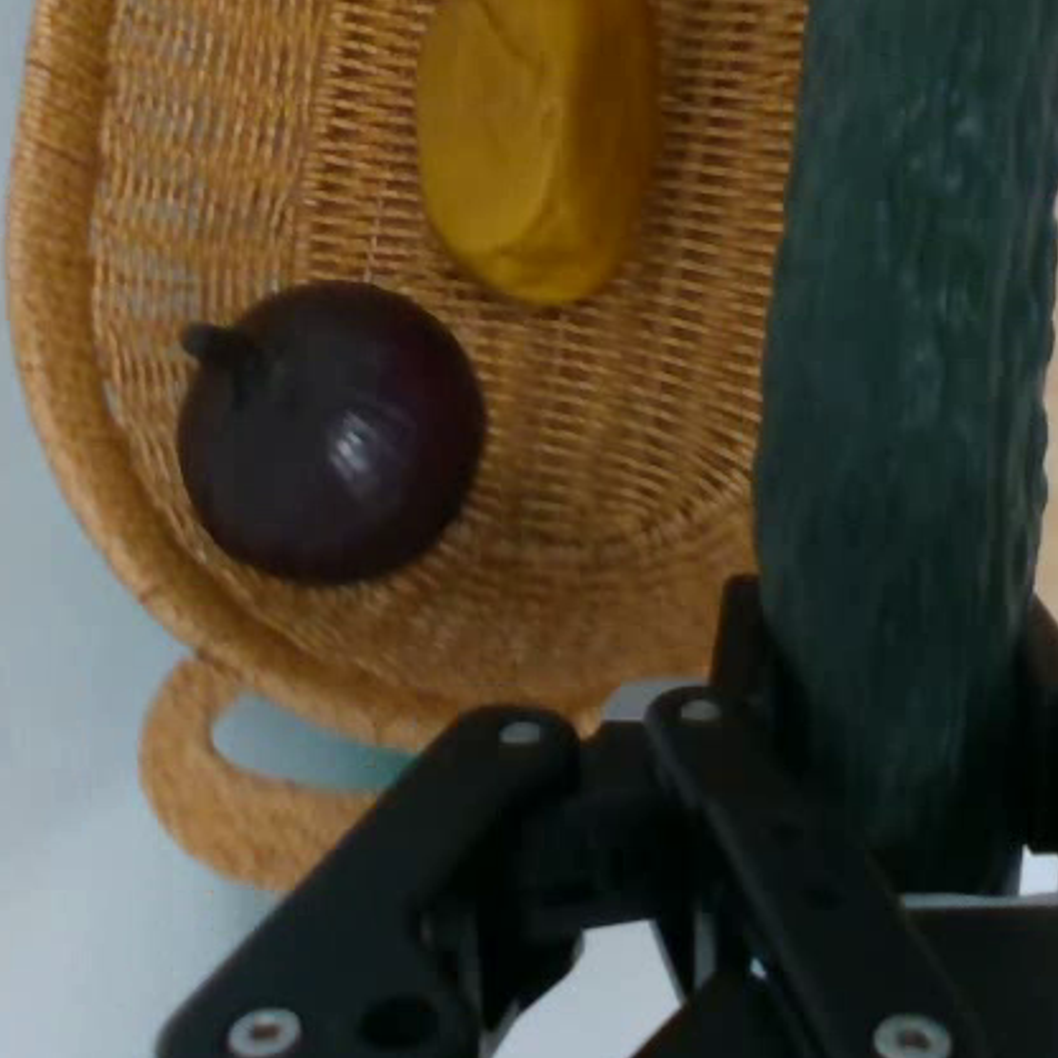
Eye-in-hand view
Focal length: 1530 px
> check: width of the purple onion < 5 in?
Yes.
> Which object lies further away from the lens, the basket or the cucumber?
The basket.
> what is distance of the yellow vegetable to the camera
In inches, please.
14.9 in.
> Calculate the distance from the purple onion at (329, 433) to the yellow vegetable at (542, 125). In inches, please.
3.6 in.
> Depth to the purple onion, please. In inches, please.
14.9 in.
